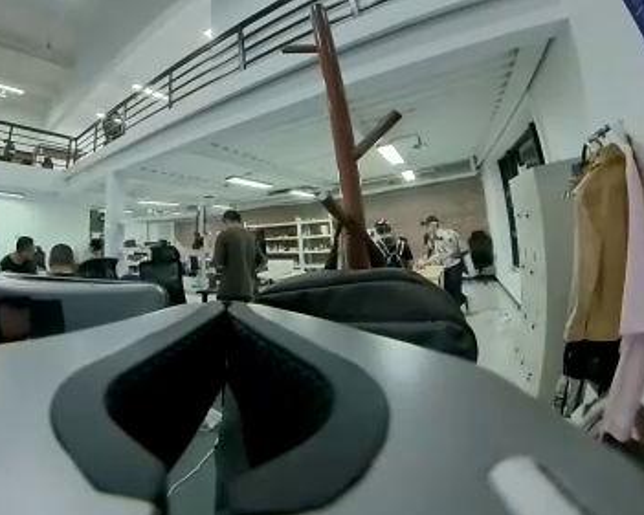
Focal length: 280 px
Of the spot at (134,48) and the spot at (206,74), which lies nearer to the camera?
the spot at (206,74)

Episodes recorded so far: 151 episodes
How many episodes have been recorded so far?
So far, 151 episodes have been recorded.

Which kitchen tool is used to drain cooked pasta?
A colander

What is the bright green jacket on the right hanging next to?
There is no bright green jacket there; the clothes hanging on the right include a tan one and a pale pink one, next to a pale cabinet.

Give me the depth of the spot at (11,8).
144 cm

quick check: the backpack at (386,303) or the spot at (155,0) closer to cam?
the backpack at (386,303)

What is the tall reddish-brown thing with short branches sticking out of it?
It looks like a wooden coat stand.

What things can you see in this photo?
I can see a black bag, a brown wooden stand, hanging clothes, several people, office chairs, shelves, ceiling lights and a balcony with a railing.

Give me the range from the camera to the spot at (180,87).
262 cm

